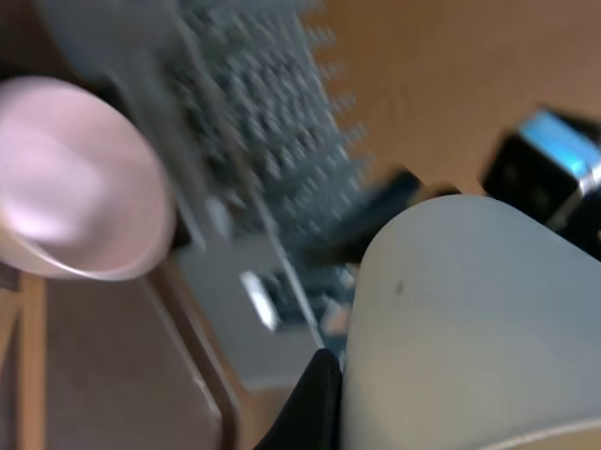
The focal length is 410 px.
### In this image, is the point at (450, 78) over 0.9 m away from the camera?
No

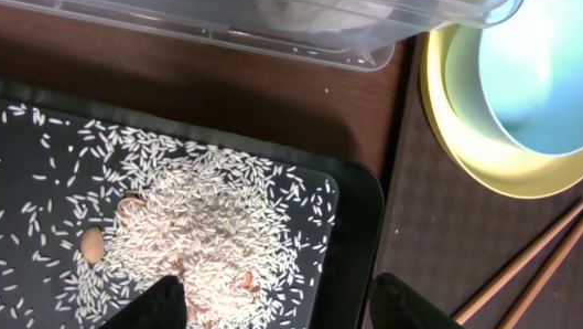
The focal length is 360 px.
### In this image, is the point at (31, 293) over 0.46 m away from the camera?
No

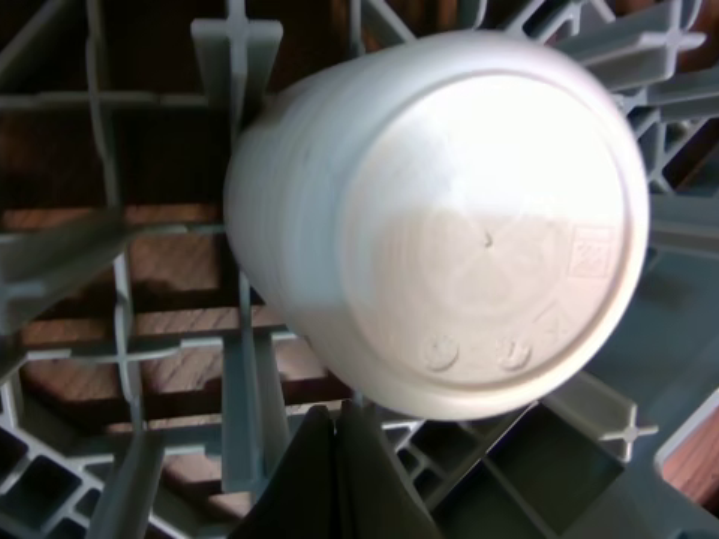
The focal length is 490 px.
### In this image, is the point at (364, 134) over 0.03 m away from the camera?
Yes

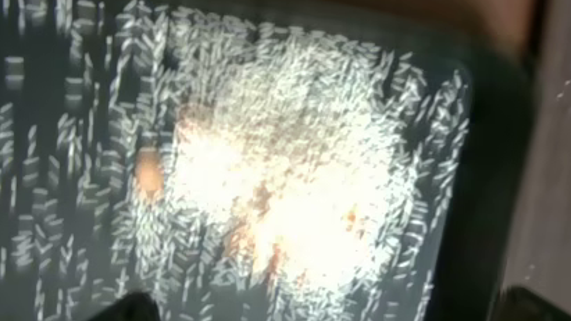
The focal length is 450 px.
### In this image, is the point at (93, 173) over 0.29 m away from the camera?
No

